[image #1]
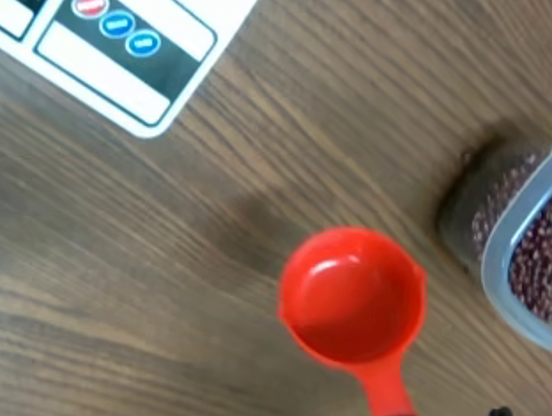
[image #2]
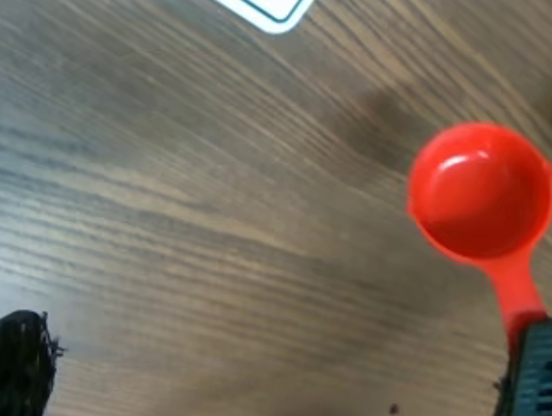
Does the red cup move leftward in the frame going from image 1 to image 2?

no

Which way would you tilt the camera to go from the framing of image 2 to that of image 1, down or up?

up

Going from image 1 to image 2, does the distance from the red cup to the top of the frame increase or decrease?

decrease

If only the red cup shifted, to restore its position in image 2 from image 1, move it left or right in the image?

right

